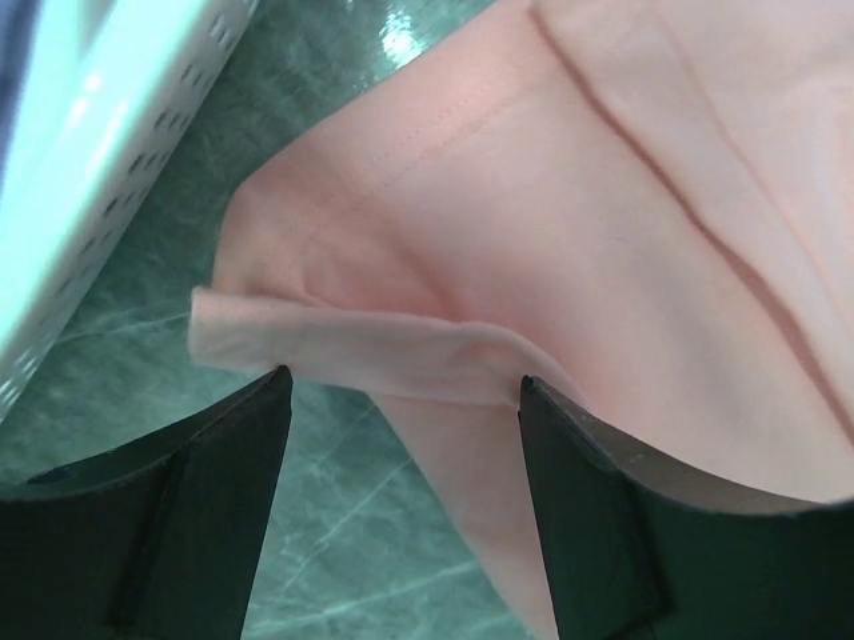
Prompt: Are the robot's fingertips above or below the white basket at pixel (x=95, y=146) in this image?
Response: below

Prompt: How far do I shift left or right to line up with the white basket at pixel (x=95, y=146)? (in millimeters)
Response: 38 mm to the left

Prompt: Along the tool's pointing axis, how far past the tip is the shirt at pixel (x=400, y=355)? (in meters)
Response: 0.015 m

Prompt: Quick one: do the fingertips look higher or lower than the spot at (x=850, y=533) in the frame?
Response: higher

